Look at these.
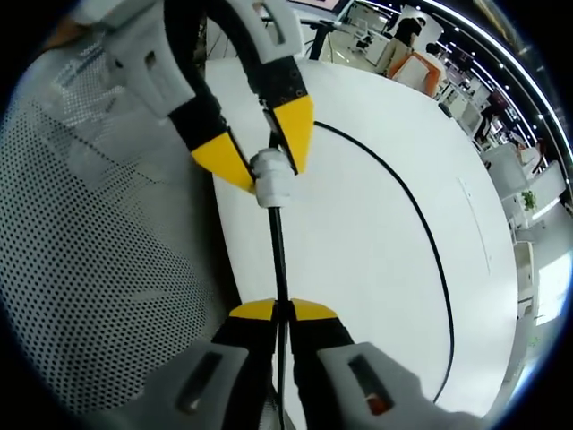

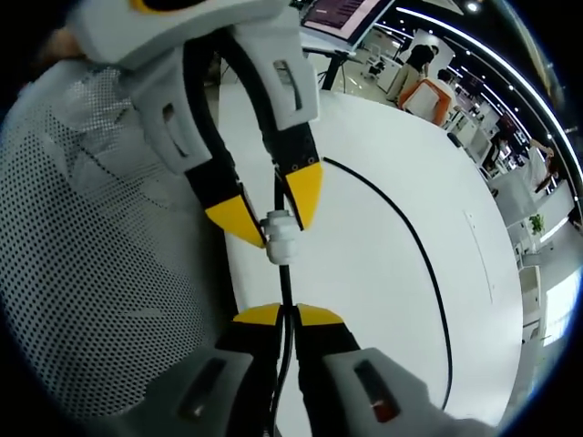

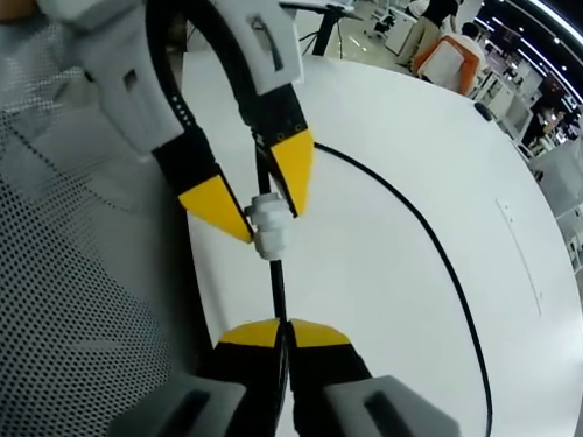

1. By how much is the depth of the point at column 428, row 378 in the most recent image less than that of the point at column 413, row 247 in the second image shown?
6.6 cm
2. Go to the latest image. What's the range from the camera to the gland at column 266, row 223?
around 11.6 cm
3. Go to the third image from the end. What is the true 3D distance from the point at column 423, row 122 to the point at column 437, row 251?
around 41.6 cm
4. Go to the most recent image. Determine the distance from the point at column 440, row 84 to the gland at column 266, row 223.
around 296.6 cm
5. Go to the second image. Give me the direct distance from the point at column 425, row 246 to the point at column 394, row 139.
around 29.5 cm
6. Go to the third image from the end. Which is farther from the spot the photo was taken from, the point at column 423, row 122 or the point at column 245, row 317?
the point at column 423, row 122
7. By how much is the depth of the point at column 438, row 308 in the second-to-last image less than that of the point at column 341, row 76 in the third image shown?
23.4 cm
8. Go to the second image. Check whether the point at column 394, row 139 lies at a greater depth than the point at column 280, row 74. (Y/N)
Y
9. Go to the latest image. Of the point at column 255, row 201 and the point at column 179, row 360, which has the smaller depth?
the point at column 255, row 201
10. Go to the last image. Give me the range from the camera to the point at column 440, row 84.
around 207.1 cm
